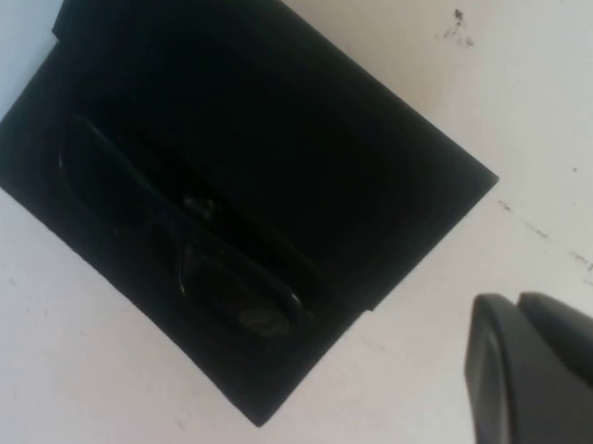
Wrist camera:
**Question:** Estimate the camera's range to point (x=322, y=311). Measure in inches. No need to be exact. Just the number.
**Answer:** 9

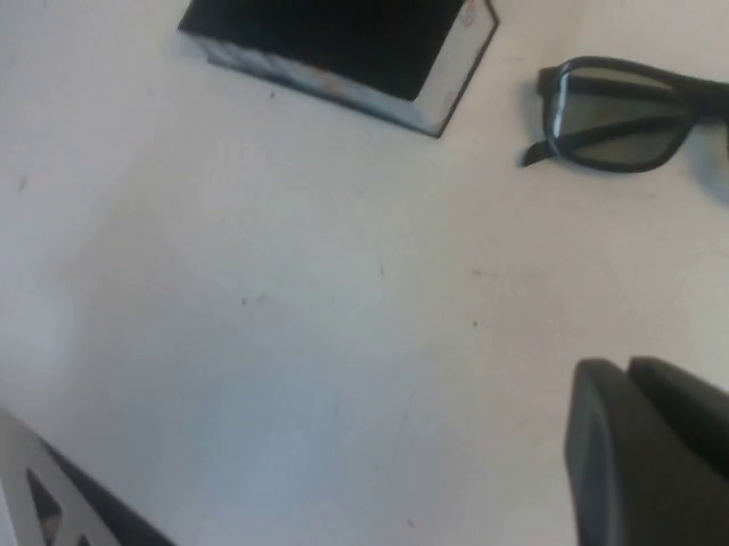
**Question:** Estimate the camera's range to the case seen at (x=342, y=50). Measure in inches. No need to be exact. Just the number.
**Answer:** 14

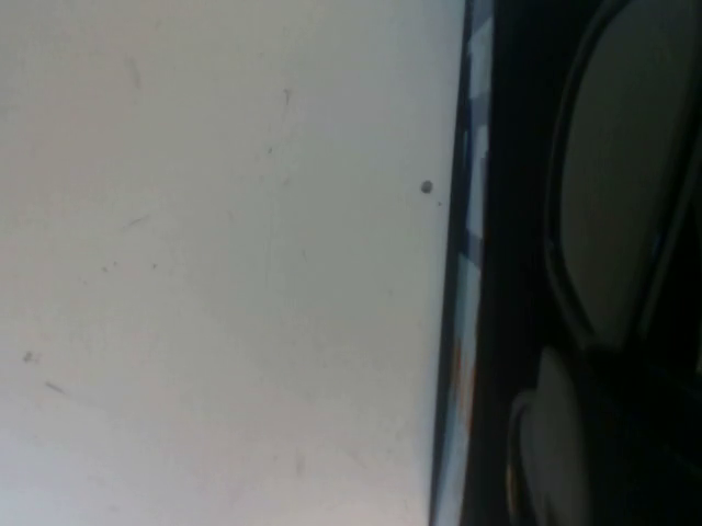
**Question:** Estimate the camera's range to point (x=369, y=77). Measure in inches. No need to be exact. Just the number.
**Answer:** 8

